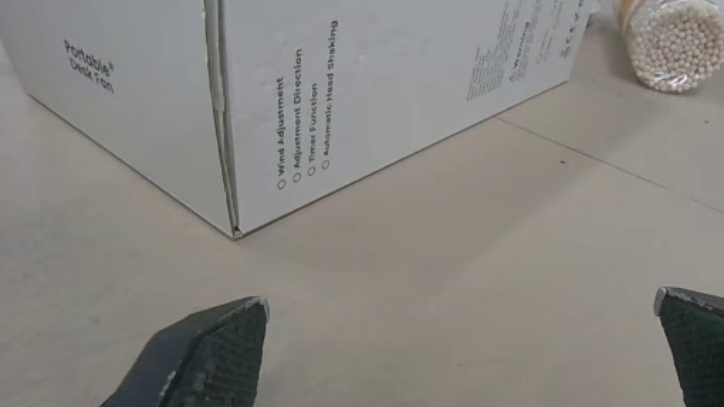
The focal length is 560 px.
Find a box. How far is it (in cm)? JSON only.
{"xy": [257, 61], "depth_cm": 14.8}
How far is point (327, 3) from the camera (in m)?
0.16
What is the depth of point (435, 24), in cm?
20.3
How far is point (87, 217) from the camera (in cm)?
17.8
